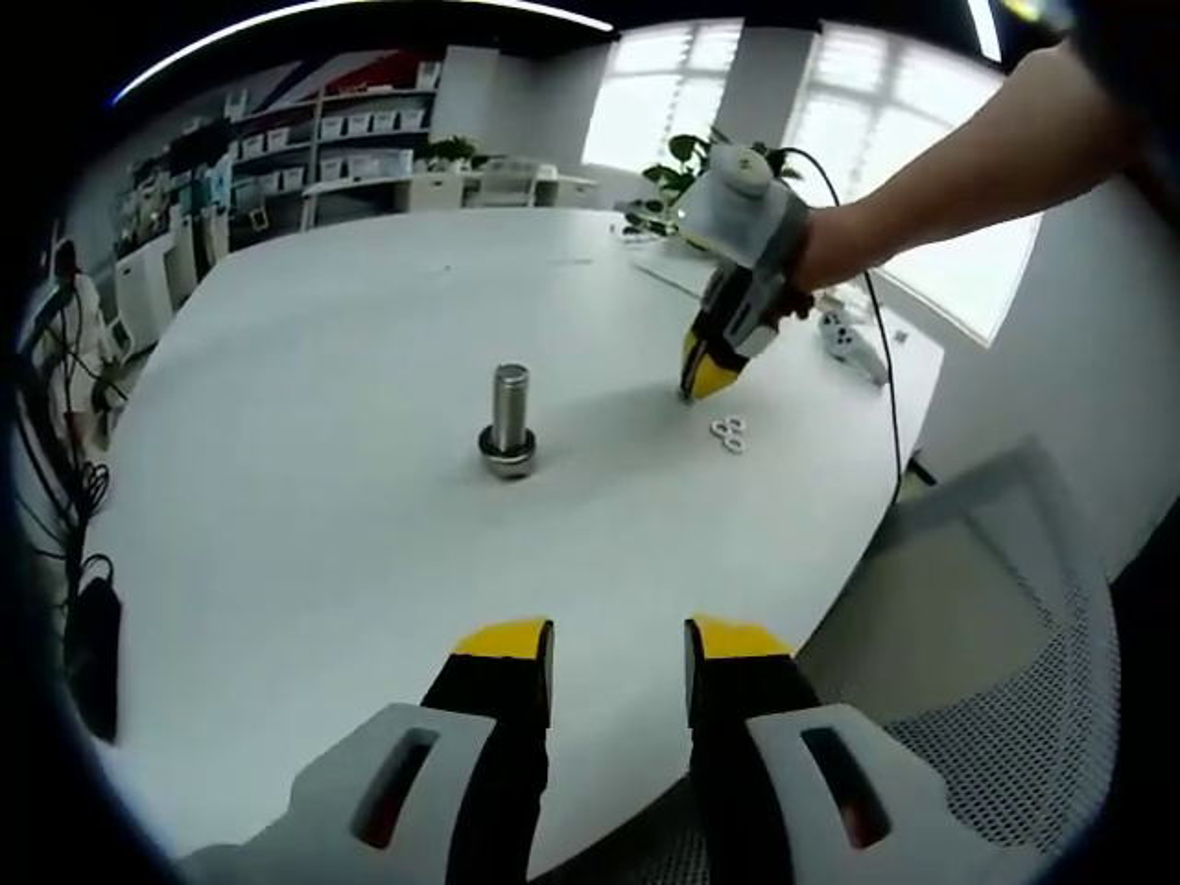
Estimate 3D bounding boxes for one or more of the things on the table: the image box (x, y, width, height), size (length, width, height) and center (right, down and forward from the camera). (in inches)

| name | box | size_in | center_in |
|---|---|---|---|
| metal bolt | [478, 363, 59, 116] | [1.3, 0.9, 2.7] | [-1.9, -0.3, 8.8] |

